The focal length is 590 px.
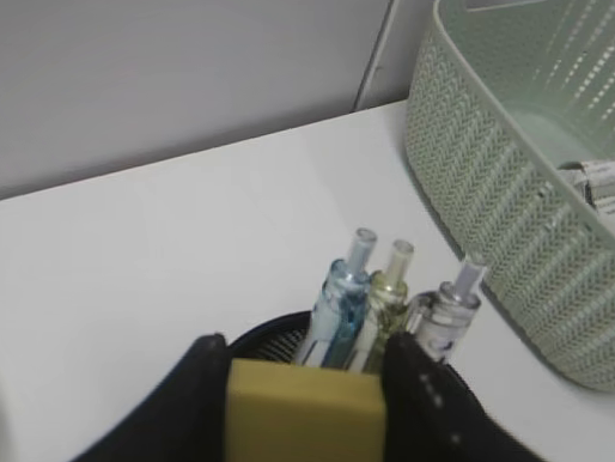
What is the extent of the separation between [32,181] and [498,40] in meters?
0.264

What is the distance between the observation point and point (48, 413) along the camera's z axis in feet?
0.748

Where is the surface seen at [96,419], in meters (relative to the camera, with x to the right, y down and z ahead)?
(-0.082, 0.074, 0.230)

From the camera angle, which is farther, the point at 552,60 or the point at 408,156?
the point at 552,60

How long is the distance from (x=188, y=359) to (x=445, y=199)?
0.224 m

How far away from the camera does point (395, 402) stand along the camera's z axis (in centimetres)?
10.4

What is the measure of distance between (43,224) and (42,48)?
0.273 feet

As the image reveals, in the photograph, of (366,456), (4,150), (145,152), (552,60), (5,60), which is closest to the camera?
(366,456)

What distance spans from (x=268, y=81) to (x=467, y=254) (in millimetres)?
139

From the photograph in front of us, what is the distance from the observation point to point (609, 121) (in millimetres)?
366

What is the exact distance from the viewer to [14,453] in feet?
0.715

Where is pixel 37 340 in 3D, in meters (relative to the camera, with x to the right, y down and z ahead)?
(-0.112, 0.045, 0.243)

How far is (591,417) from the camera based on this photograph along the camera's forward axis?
0.275 m

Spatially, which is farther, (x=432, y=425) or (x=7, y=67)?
(x=7, y=67)

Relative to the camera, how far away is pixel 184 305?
0.871 ft

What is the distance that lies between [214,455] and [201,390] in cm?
1.7

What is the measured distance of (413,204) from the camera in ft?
1.084

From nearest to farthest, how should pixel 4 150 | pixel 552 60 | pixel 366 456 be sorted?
pixel 366 456
pixel 4 150
pixel 552 60

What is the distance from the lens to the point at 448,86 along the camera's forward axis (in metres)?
0.279

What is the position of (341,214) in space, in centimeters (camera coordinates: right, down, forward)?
(1.8, -0.9, 31.5)

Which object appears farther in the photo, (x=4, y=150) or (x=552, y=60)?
(x=552, y=60)

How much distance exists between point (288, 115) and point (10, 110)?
6.03 inches

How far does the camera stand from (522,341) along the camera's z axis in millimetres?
293
